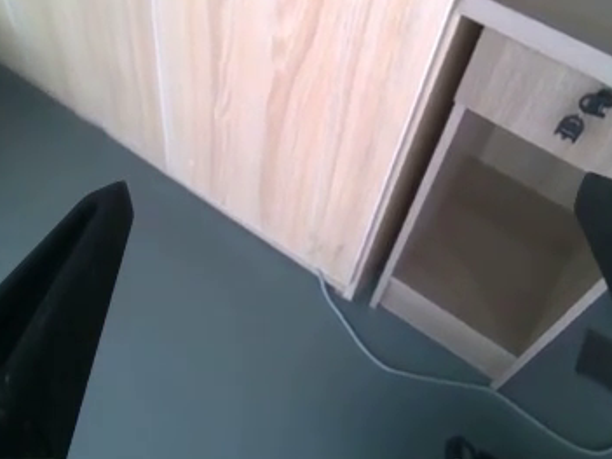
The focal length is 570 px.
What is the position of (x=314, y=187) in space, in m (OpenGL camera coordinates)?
(0.010, 0.068, -0.939)

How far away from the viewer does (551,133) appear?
672 millimetres

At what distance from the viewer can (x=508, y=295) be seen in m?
1.06

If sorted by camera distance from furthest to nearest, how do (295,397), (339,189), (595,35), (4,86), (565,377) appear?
(4,86)
(565,377)
(295,397)
(339,189)
(595,35)

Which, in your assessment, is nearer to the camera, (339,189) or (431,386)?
(339,189)

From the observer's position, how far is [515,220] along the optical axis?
45.92 inches

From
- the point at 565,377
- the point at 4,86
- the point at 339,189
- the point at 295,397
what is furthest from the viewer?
the point at 4,86

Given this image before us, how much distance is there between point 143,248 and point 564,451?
2.801 ft

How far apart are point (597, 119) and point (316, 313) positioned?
0.63 m

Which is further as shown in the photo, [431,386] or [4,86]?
[4,86]

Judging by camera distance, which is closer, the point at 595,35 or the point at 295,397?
the point at 595,35

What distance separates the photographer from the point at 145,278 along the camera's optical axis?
3.580 feet

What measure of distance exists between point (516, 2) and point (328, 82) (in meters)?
0.27

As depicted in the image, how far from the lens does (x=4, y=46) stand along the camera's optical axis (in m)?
1.20

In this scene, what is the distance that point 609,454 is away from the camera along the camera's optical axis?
1047mm

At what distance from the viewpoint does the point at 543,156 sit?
3.749 ft

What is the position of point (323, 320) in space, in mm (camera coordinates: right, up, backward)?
(29, -172, -1107)

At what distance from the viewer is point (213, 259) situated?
1.14 meters

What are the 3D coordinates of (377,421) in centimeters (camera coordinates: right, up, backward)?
(12.0, -33.3, -101.6)

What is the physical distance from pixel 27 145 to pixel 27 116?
8.7 centimetres

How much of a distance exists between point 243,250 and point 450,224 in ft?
1.35

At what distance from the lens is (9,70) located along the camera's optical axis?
4.316ft
